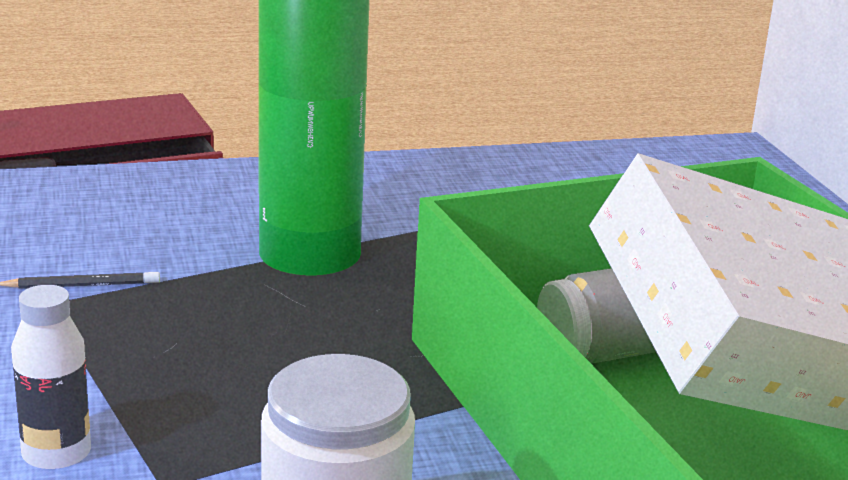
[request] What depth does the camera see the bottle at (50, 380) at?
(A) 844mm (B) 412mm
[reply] A
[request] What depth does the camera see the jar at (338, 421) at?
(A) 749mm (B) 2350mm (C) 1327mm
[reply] A
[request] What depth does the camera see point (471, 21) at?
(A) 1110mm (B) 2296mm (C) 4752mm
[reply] C
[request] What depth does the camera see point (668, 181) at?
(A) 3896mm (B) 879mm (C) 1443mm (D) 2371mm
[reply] B
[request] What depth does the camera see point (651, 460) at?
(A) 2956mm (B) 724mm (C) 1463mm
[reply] B
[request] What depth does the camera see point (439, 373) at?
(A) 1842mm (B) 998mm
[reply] B
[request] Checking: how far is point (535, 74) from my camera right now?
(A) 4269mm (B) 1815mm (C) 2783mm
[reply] A
